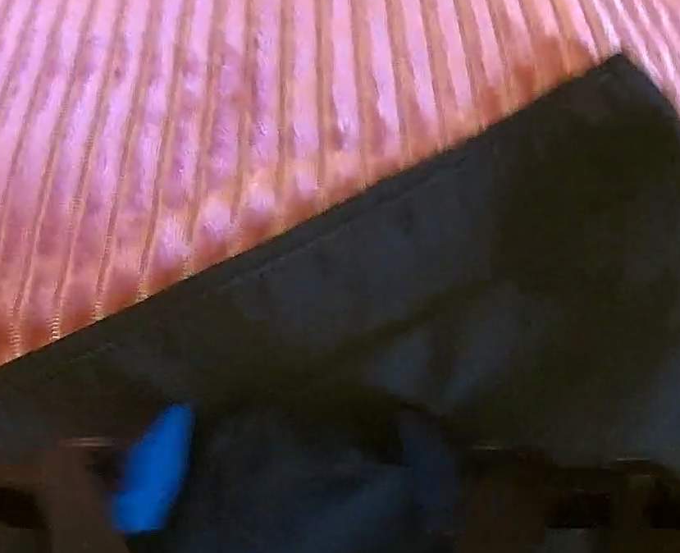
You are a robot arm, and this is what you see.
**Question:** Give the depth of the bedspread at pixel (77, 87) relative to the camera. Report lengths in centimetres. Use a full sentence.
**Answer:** Looking through the camera, the bedspread at pixel (77, 87) is about 19.7cm away.

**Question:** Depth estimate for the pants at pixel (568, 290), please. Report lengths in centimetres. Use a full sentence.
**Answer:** Measured from the camera, the pants at pixel (568, 290) is 16.2cm away.

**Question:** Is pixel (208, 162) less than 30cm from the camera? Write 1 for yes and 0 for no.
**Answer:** 1

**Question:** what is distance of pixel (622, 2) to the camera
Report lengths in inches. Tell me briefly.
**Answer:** Looking through the camera, pixel (622, 2) is about 9.8in away.

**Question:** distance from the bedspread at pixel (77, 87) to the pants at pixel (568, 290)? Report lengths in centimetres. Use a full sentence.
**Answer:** The pants at pixel (568, 290) lies at a distance from the bedspread at pixel (77, 87) of about 17.5cm.

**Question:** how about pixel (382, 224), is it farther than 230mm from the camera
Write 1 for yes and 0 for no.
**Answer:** 0

